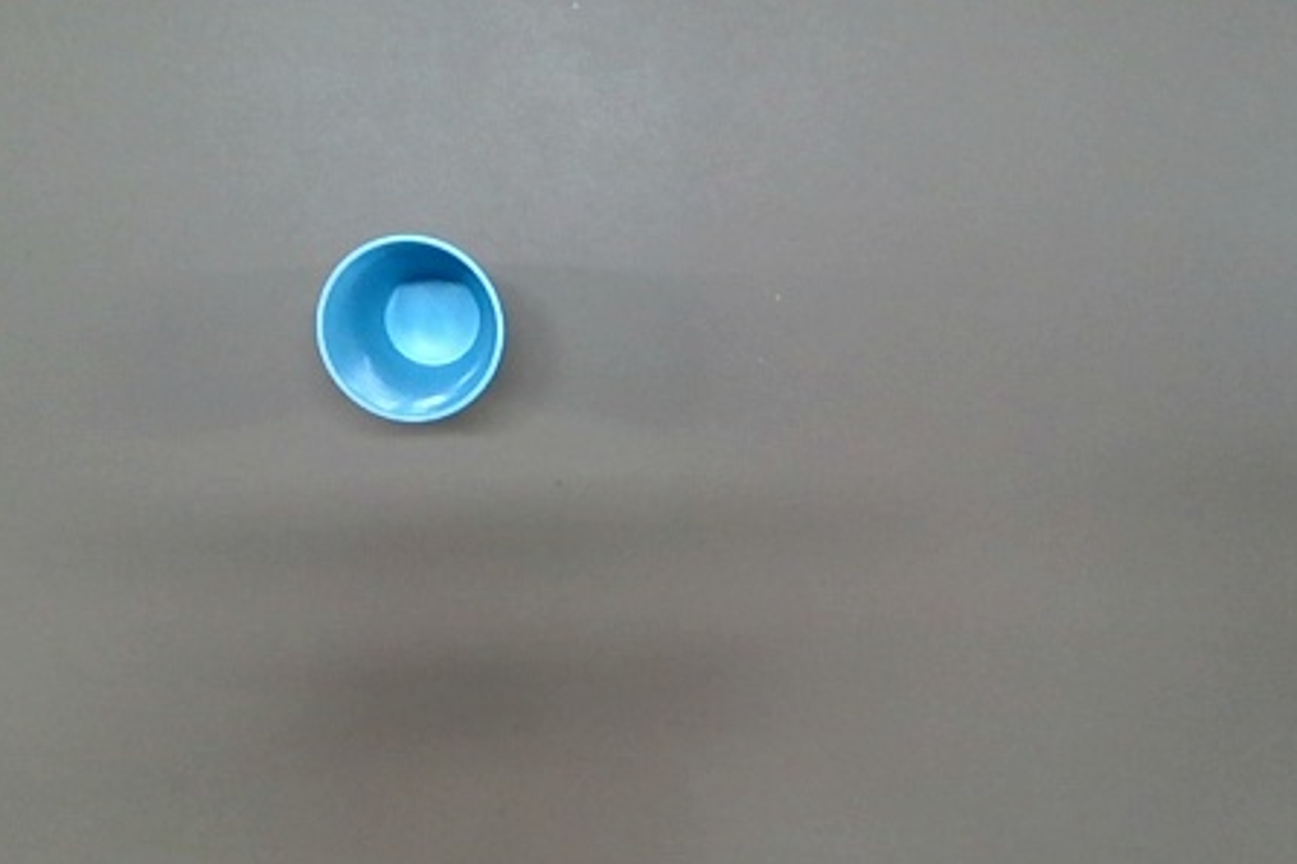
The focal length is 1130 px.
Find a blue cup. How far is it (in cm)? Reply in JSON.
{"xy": [414, 336], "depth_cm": 58.1}
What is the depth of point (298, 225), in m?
0.567
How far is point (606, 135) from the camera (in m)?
0.563
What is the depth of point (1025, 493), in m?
0.610
